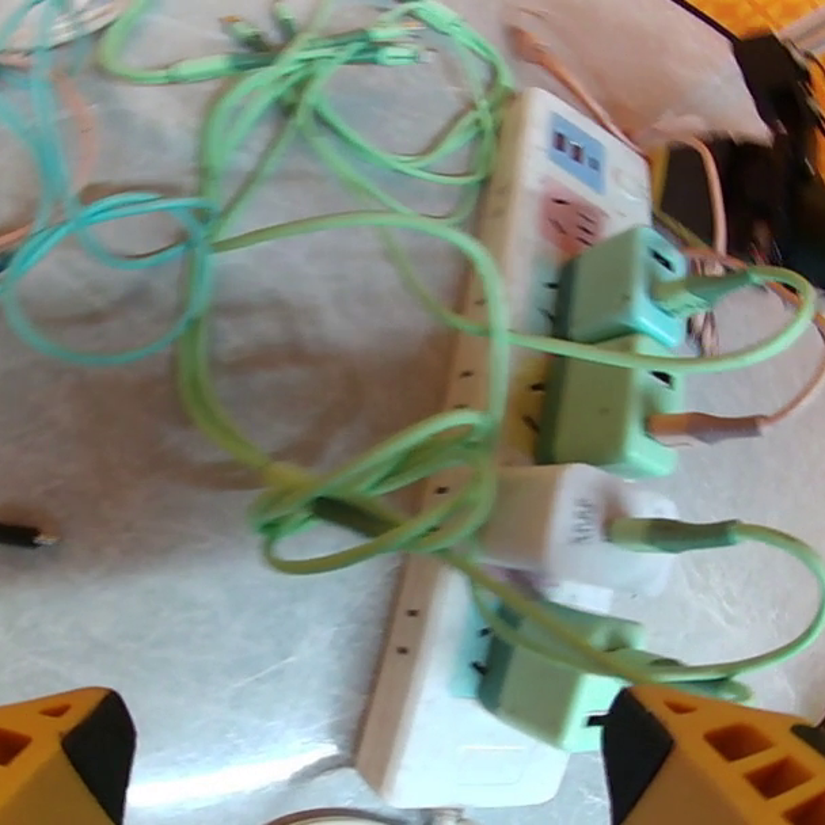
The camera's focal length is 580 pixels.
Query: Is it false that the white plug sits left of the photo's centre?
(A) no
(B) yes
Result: (B)
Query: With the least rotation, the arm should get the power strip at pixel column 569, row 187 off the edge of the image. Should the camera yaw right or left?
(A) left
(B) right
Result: (A)
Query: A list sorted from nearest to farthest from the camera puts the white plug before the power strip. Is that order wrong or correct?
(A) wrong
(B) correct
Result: (B)
